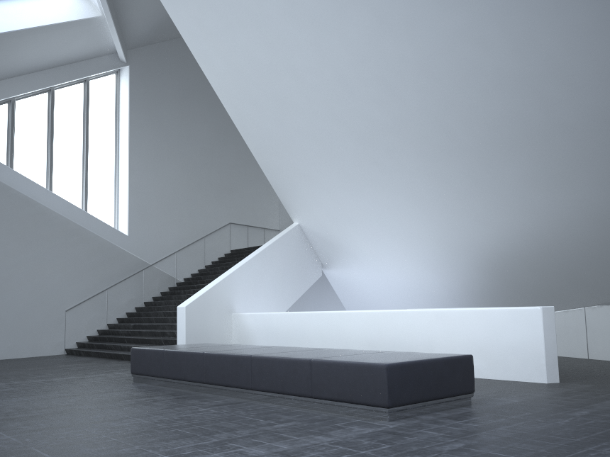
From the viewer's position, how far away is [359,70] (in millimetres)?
11448

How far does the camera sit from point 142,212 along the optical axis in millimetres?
21430

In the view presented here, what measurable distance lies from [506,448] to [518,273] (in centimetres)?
901

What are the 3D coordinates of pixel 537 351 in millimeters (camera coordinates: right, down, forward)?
(3352, 1781, 9041)

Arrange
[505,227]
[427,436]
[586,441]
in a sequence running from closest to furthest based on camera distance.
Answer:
[586,441] < [427,436] < [505,227]

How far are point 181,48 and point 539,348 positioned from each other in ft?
61.9

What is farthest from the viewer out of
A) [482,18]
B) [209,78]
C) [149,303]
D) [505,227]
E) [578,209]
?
[149,303]

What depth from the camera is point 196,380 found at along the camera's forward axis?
892cm

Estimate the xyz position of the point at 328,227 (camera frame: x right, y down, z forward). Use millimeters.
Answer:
(650, -19, 17738)

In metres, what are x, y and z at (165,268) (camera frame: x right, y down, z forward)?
(-4.90, 1.40, 22.09)

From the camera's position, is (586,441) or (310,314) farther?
(310,314)

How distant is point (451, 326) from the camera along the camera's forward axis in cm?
1021

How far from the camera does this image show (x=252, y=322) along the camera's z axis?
14416 mm

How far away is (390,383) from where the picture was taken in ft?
20.5

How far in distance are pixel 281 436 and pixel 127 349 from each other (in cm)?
1149

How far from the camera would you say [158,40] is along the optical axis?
22.7 m

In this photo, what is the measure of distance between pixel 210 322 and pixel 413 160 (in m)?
5.78

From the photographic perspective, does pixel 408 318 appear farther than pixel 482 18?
Yes

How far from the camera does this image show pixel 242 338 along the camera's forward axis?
14.7m

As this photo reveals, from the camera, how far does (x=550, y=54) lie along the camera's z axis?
863 centimetres

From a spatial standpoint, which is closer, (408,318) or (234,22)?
(408,318)

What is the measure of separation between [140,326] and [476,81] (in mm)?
12200

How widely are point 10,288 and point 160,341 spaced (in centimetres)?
492
